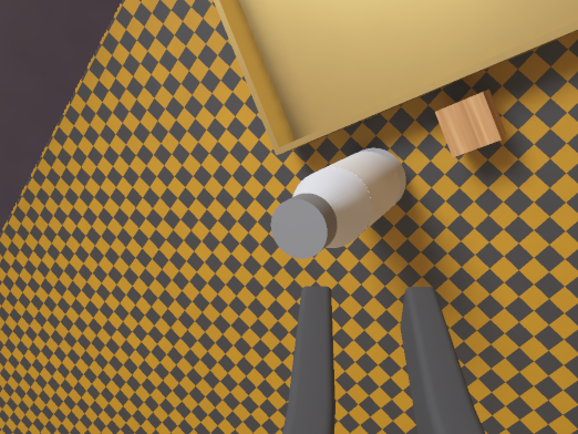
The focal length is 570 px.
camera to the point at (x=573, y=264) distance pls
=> 339 mm
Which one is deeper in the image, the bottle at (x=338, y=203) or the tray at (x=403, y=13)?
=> The tray
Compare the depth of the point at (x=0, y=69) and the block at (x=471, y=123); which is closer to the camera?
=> The block at (x=471, y=123)
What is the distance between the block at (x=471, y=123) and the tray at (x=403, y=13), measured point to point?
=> 82 mm
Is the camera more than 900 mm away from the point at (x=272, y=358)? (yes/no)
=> No
